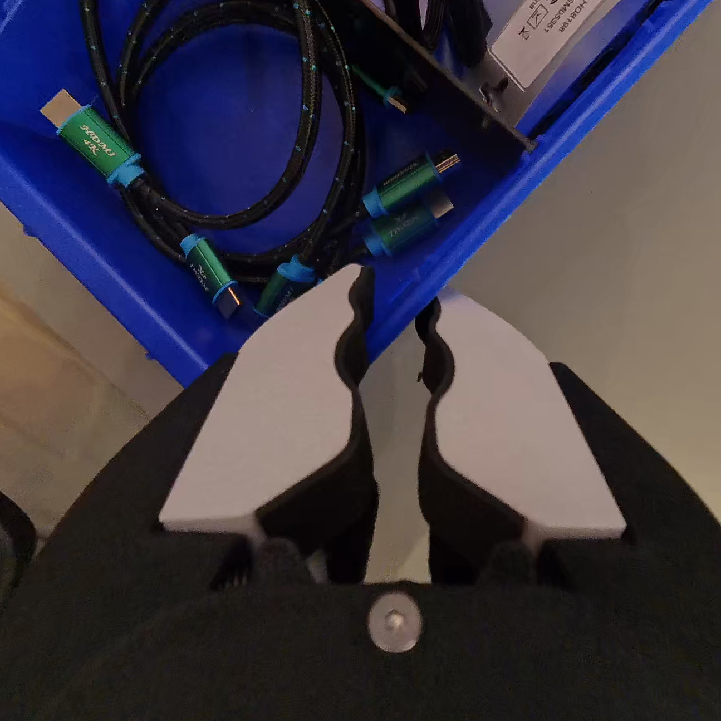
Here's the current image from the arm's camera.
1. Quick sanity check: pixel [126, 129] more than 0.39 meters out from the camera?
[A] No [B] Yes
[A] No
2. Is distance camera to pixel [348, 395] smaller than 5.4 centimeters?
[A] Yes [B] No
[B] No
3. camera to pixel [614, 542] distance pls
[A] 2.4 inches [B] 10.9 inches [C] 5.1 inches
[A] 2.4 inches
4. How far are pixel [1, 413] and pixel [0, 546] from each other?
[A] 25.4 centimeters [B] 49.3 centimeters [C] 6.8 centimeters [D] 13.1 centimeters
[D] 13.1 centimeters
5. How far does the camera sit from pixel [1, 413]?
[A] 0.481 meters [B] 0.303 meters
[B] 0.303 meters
